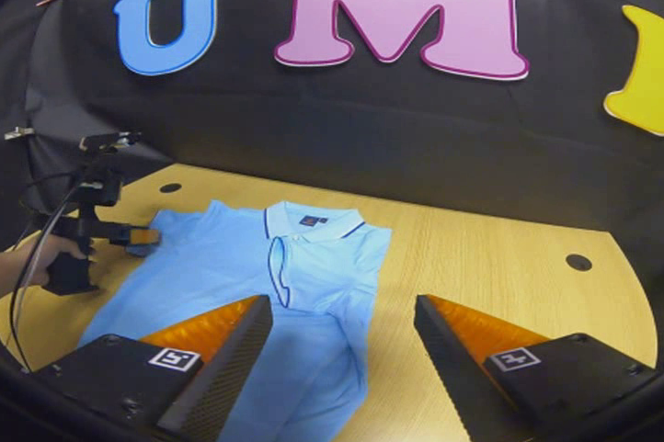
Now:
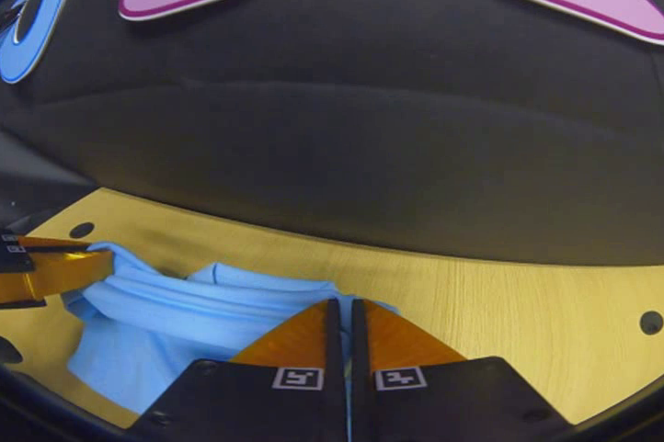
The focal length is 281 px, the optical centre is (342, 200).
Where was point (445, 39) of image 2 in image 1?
[410, 92]
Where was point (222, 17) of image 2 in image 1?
[317, 72]
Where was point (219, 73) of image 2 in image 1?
[311, 97]
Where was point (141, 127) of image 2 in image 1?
[246, 118]
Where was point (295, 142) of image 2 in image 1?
[343, 134]
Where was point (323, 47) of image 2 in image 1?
[361, 93]
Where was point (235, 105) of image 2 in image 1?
[316, 113]
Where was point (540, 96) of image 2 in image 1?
[454, 113]
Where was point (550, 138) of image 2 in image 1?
[464, 132]
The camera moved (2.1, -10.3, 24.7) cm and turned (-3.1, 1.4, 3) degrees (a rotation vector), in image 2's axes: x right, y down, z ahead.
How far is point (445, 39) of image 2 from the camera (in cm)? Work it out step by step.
Match in image 1: (410, 92)
Lens distortion: too large to triangulate
Depth ≈ 12.8 cm
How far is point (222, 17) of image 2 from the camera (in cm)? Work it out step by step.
Match in image 1: (317, 72)
Lens distortion: too large to triangulate
Depth ≈ 13.2 cm
